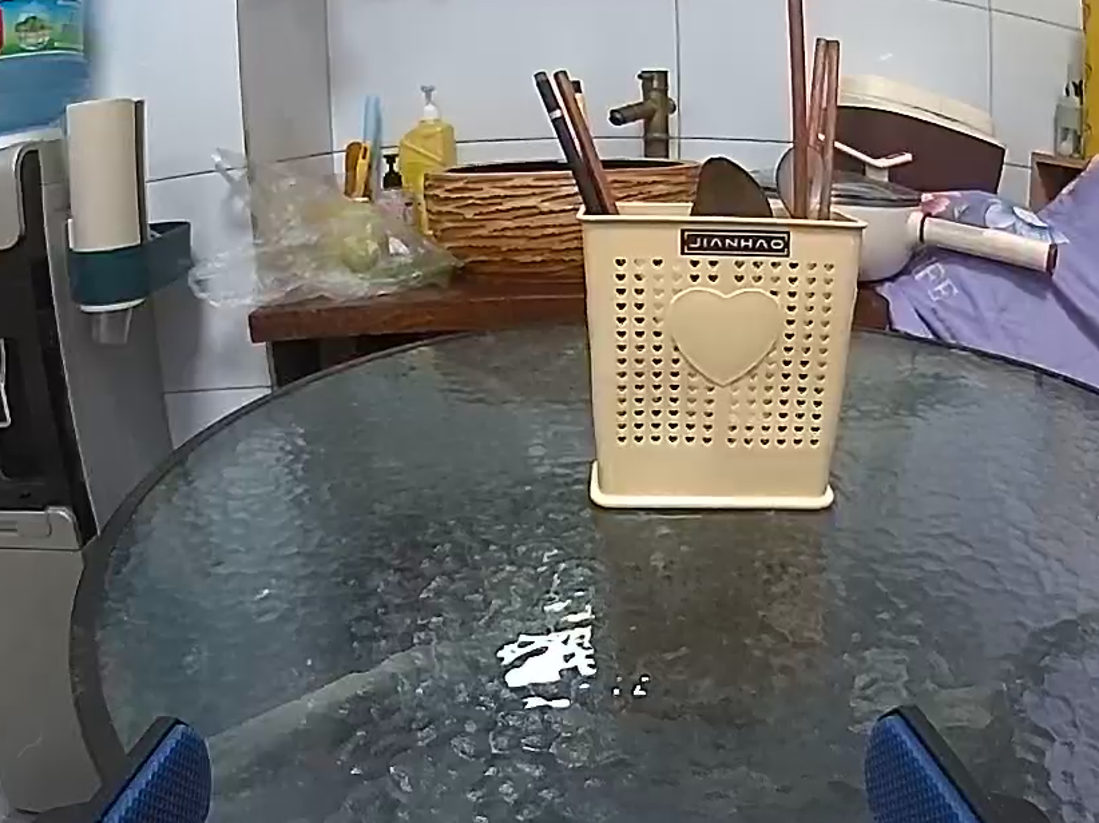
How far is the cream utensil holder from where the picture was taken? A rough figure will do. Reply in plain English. Somewhere near 16 inches.
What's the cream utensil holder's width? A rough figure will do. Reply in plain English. 5 inches or so.
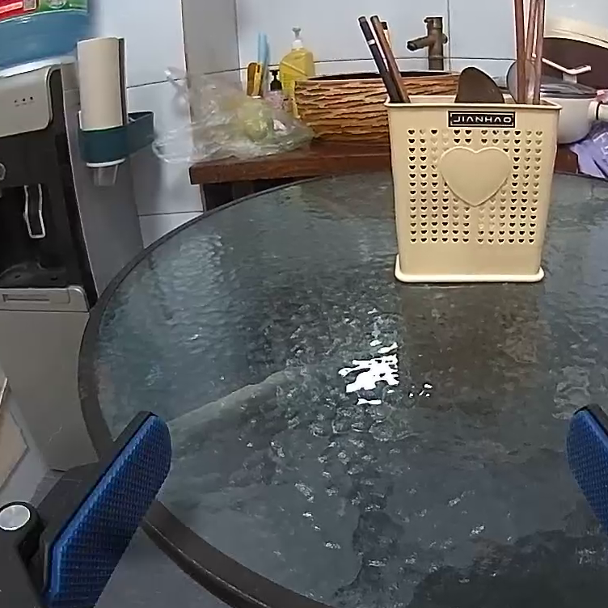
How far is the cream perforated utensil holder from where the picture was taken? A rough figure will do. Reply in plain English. Somewhere near 16 inches.
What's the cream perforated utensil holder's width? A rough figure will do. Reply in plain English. 5 inches or so.
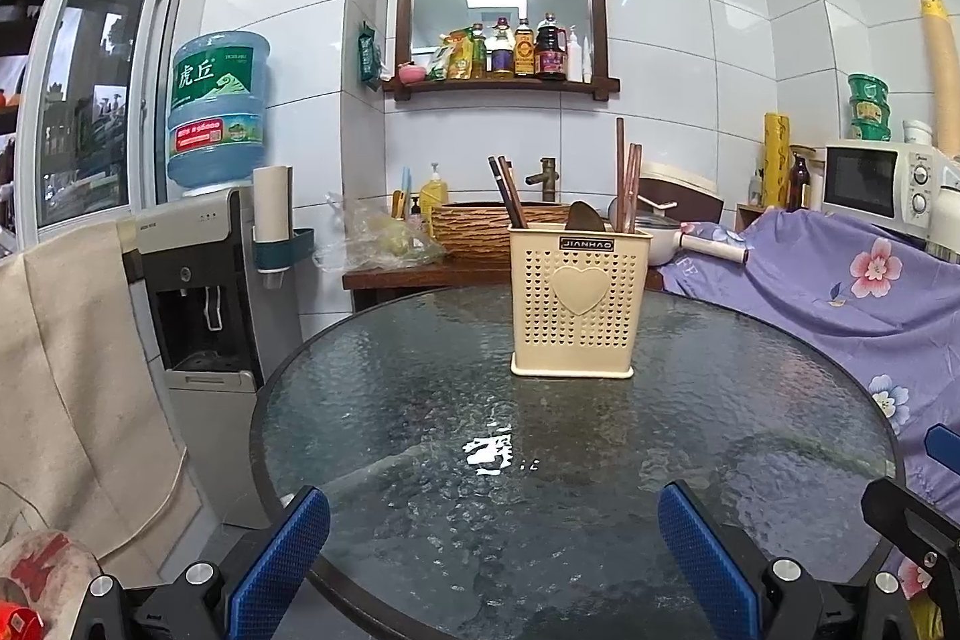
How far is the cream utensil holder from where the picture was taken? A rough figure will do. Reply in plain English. Somewhere near 16 inches.
